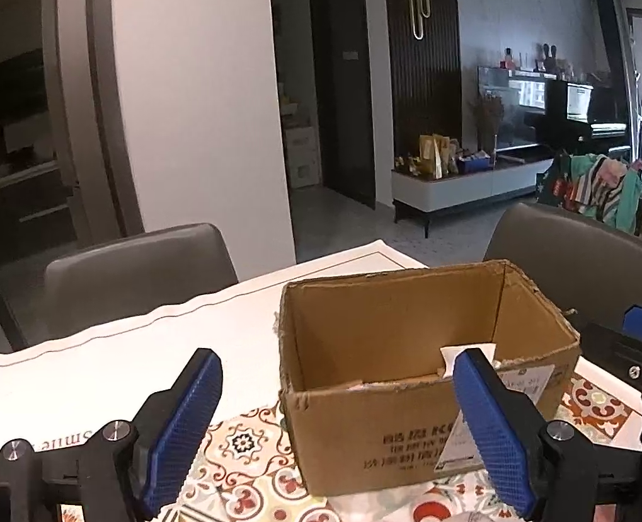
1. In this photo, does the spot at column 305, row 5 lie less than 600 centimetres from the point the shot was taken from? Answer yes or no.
yes
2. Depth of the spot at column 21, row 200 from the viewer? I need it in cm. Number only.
252.7
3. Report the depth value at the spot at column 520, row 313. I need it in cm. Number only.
34.8
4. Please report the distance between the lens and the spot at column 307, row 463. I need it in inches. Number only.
10.9
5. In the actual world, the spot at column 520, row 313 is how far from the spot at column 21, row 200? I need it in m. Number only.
3.543
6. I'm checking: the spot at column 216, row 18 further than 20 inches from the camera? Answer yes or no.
yes
